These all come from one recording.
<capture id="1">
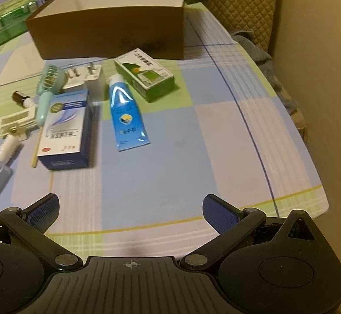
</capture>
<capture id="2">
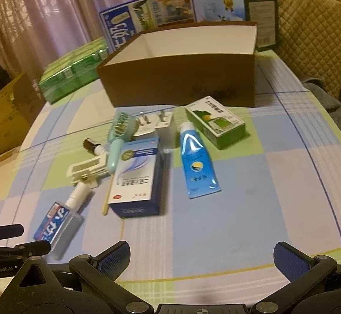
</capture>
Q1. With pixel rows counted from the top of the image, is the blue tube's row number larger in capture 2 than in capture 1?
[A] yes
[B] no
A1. A

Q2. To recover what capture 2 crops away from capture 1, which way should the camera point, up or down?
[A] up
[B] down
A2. B

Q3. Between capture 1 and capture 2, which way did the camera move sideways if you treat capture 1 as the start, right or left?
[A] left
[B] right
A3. A

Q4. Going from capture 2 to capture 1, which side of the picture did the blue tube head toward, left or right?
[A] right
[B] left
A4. B

